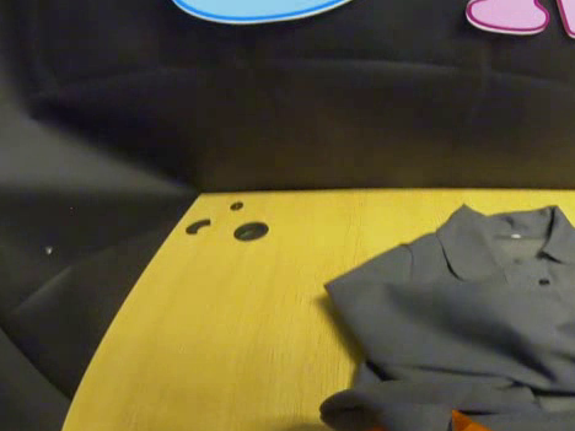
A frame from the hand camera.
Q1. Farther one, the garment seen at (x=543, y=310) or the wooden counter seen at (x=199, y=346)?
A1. The wooden counter.

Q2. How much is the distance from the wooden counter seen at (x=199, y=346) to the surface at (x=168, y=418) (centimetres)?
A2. 10.3 cm.

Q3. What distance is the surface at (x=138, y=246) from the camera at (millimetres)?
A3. 724 mm.

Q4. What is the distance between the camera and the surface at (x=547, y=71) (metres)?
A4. 0.435 m.

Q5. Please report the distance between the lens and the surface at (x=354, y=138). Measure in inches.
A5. 23.1 in.

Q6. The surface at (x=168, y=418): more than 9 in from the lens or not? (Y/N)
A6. Y.

